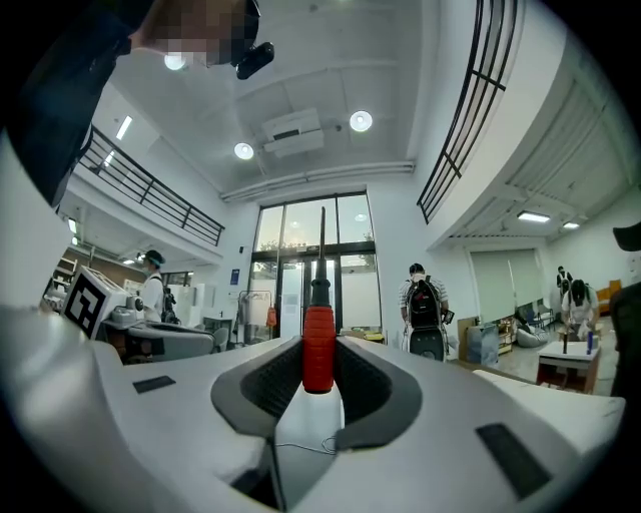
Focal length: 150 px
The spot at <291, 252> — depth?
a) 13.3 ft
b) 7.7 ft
a
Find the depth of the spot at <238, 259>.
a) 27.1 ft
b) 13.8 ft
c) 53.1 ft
b
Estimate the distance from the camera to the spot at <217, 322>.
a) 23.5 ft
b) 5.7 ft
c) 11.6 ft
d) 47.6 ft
c
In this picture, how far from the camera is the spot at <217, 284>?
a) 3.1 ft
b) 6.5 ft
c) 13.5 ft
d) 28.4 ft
c
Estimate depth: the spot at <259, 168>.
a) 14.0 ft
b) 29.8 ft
a
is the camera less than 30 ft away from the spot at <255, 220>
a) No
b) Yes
b
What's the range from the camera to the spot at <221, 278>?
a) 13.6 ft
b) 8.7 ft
a
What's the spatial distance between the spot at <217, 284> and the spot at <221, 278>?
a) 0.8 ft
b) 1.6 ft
a
